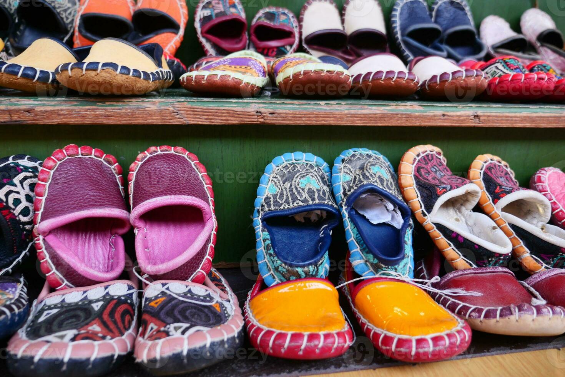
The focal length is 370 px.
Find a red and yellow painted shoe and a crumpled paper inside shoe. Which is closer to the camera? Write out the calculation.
Red and yellow painted shoe: pixel (404, 320), depth ≈ 30.1 cm
Crumpled paper inside shoe: pixel (378, 209), depth ≈ 39.7 cm
Depths: 30.1 < 39.7
Closer: red and yellow painted shoe
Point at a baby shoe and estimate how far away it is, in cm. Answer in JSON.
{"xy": [80, 217], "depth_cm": 32.2}
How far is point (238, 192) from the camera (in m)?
0.437
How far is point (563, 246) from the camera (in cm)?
38.2
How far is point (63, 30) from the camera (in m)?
0.516
